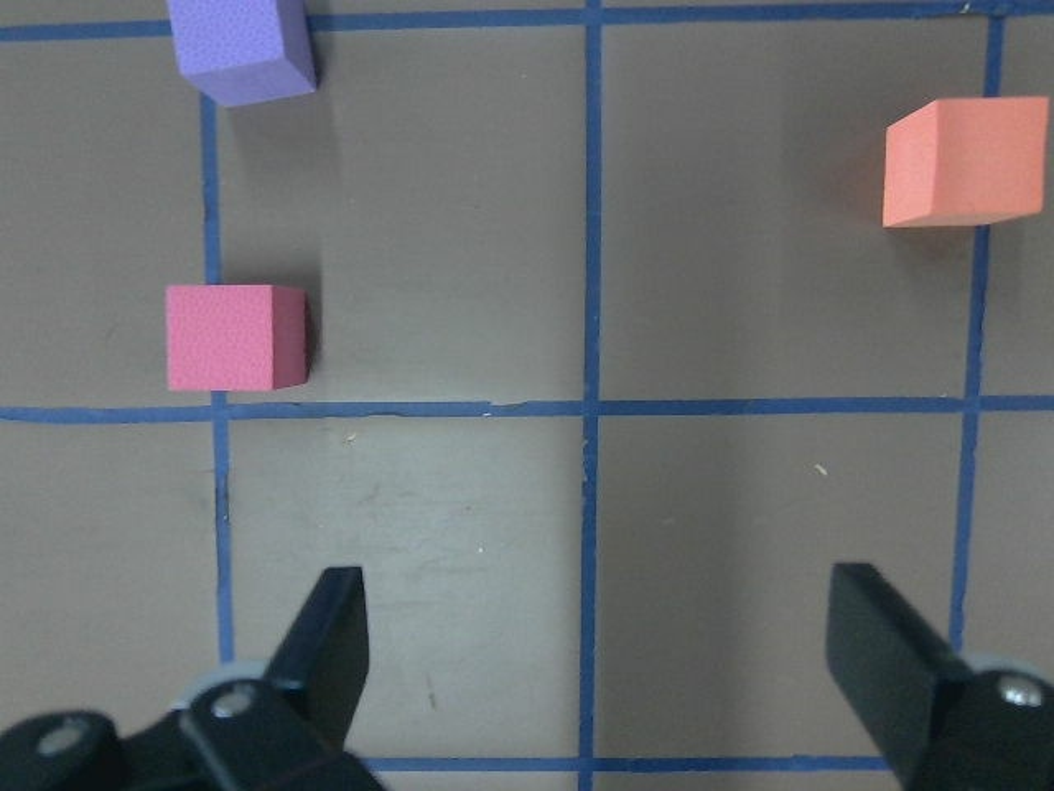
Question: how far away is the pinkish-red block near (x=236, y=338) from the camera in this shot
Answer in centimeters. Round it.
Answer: Maybe 44 centimeters.

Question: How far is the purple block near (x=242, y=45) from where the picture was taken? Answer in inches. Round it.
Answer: About 16 inches.

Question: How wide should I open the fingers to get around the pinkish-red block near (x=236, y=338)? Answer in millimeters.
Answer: The pinkish-red block near (x=236, y=338): about 80 millimeters.

